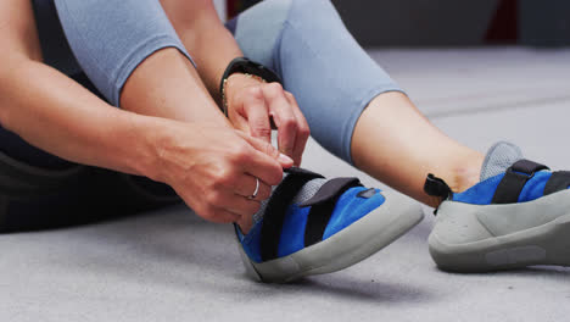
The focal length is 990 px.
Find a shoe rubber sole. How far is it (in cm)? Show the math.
Position in the image: (342, 243)
Endpoints: (252, 277), (420, 209)
Size in pixels = √((420 - 252)² + (277 - 209)²) = 181 px
Physical size ≈ 20.4 cm
Depth = focal length × physical size / size in pixels = 990 × 20.4 / 181 = 111.6 cm
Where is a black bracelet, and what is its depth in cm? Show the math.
Position in the image: (246, 70)
Endpoints: (219, 84), (266, 67)
Size in pixels = √((266 - 219)² + (84 - 67)²) = 50 px
Physical size ≈ 6.8 cm
Depth = focal length × physical size / size in pixels = 990 × 6.8 / 50 = 134.6 cm
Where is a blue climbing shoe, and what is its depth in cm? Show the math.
Position in the image: (320, 227)
Endpoints: (240, 246), (415, 203)
Size in pixels = √((415 - 240)² + (246 - 203)²) = 180 px
Physical size ≈ 21.0 cm
Depth = focal length × physical size / size in pixels = 990 × 21.0 / 180 = 115.5 cm
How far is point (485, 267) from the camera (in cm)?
120.1
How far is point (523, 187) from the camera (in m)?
1.172
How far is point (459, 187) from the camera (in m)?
1.253
